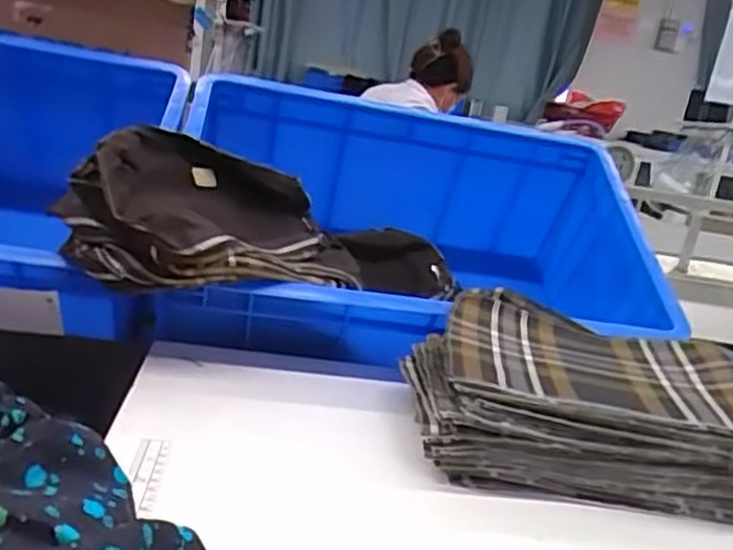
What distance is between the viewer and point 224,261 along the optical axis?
1.947ft

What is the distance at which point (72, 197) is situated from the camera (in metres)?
0.596

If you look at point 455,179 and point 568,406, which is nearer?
point 568,406

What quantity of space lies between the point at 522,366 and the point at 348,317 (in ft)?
0.565

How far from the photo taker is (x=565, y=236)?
959mm

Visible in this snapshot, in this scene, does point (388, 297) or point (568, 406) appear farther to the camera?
point (388, 297)

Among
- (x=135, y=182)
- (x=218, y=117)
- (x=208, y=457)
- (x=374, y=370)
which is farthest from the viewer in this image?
(x=218, y=117)

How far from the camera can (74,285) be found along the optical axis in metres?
0.592

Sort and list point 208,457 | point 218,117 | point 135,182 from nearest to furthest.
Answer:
1. point 208,457
2. point 135,182
3. point 218,117

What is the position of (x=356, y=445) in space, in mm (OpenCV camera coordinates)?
(-7, 135, 540)

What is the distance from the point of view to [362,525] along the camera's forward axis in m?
0.499

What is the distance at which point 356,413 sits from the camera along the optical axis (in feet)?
1.861

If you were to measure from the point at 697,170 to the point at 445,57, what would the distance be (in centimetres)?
115.2

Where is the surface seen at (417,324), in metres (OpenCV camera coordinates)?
(0.047, 0.046, 0.647)

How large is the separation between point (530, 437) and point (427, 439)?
7.4 cm

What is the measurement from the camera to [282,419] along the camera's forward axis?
0.554m

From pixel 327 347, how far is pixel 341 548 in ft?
0.679

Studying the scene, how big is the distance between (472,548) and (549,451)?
0.091 metres

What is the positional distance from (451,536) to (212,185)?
39.8cm

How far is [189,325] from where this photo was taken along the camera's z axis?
63.3 centimetres

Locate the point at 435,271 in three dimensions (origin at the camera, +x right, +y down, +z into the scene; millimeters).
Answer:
(81, -3, 819)

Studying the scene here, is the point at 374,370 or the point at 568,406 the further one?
the point at 374,370

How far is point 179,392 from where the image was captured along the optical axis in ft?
1.842
